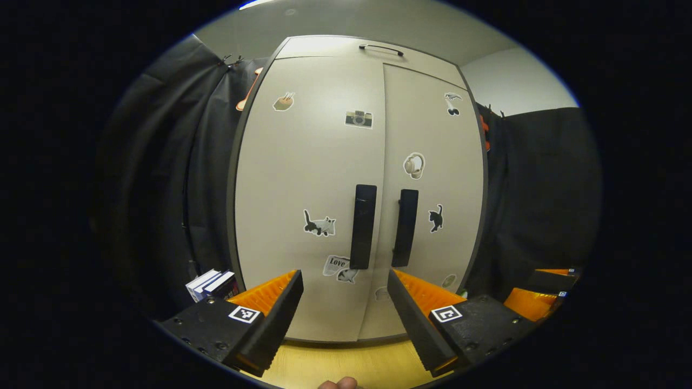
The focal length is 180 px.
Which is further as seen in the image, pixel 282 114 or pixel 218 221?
pixel 218 221

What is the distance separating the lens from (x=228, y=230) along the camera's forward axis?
0.814 feet

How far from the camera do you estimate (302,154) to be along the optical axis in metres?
0.248

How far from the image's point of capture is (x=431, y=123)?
10.69 inches

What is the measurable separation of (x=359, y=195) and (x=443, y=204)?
6.55 inches

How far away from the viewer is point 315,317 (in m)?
0.258

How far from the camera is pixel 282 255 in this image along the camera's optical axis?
0.821ft

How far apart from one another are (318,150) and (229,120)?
1.959 ft

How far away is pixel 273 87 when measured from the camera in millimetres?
239

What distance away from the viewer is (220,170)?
0.549m

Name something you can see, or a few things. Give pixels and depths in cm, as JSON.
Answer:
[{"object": "pale cabinet", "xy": [303, 178], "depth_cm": 24.9}]

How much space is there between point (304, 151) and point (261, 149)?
7.1 cm

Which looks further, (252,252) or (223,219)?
(223,219)

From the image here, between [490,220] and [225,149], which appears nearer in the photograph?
[490,220]

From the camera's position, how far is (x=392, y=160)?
264mm

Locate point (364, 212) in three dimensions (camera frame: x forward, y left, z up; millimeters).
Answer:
(233, -26, -24)

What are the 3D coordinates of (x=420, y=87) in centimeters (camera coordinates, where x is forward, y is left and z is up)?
(26.9, -15.9, 26.3)

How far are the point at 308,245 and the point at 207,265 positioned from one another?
647 mm
